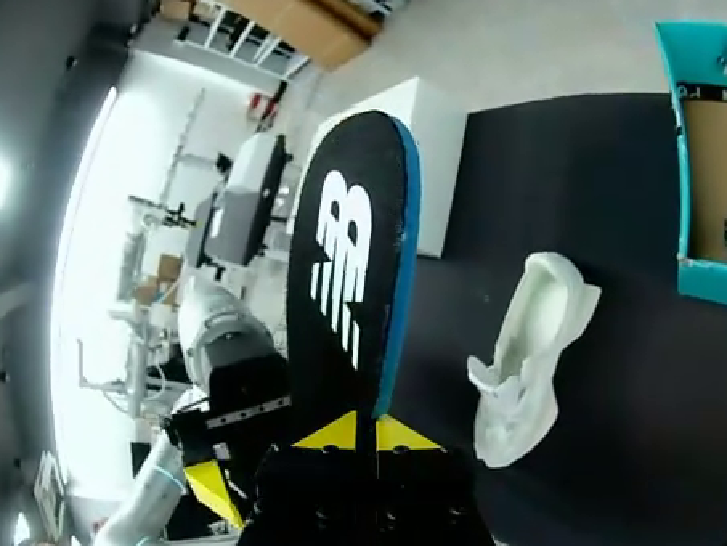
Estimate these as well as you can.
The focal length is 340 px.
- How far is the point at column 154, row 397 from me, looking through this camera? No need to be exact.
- In camera coordinates, the point at column 154, row 397 has a depth of 174 centimeters.
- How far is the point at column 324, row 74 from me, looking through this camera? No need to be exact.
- In camera coordinates, the point at column 324, row 74 has a depth of 351 centimeters.
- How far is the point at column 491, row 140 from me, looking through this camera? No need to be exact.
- In camera coordinates, the point at column 491, row 140 has a depth of 56 centimeters.
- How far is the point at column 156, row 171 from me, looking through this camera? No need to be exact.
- In camera coordinates, the point at column 156, row 171 has a depth of 397 centimeters.
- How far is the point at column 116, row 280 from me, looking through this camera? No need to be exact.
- In camera coordinates, the point at column 116, row 280 has a depth of 131 centimeters.
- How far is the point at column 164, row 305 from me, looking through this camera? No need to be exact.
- In camera coordinates, the point at column 164, row 305 has a depth of 390 centimeters.
